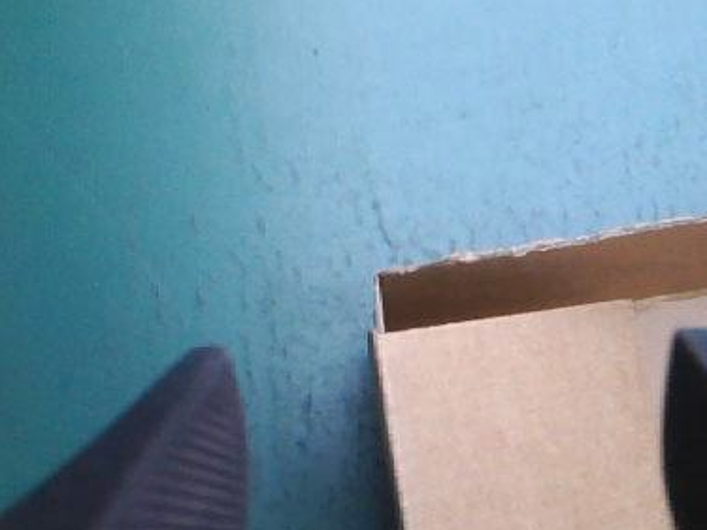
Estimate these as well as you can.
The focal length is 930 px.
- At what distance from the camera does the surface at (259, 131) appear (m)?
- Approximately 0.396 m.
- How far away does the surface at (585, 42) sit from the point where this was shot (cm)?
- Approximately 40.2 cm.
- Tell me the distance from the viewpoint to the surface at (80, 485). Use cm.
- Approximately 9.0 cm.
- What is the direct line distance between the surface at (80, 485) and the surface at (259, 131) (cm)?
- Approximately 31.6 cm.
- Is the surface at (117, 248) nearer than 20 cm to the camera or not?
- No.
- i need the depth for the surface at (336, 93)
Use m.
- Approximately 0.399 m.
